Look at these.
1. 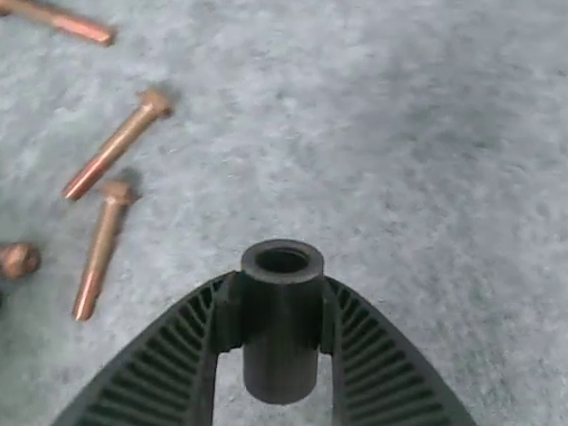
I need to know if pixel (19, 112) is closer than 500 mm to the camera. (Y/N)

Y

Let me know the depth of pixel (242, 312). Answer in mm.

123

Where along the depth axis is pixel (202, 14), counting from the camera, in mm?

281

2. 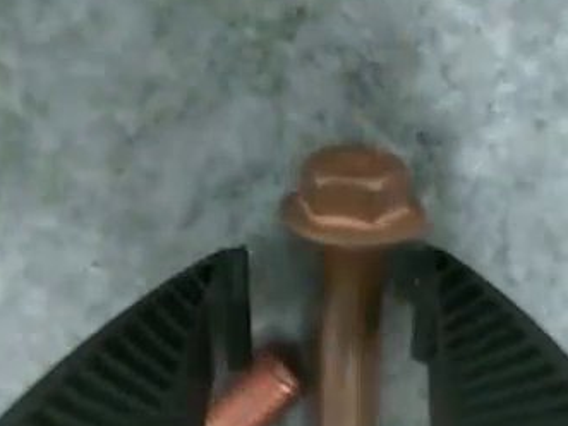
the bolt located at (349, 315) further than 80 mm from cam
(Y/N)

Y

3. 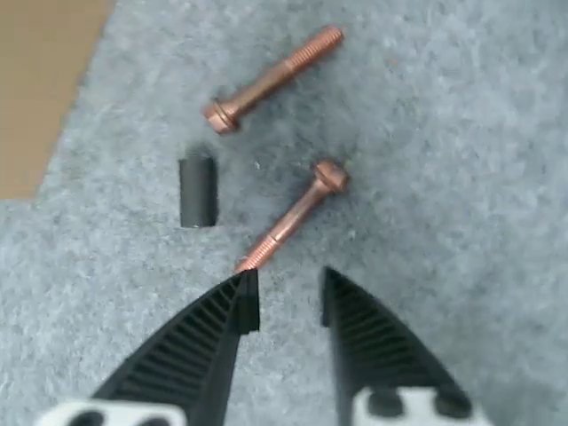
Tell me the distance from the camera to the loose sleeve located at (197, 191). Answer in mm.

193

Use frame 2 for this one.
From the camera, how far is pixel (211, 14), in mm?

114

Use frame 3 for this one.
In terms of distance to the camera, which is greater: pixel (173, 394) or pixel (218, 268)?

pixel (218, 268)

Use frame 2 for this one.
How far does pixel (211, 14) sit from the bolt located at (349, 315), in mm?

49

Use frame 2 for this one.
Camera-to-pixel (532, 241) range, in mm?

122

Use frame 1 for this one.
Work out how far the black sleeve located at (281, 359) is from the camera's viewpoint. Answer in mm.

125

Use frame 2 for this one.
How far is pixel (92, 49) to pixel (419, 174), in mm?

54

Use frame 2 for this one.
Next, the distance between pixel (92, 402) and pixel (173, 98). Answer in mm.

47

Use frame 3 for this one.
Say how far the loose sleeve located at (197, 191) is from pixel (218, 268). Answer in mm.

43

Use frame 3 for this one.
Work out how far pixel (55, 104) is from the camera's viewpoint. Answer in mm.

224

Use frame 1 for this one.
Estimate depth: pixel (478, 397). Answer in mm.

250

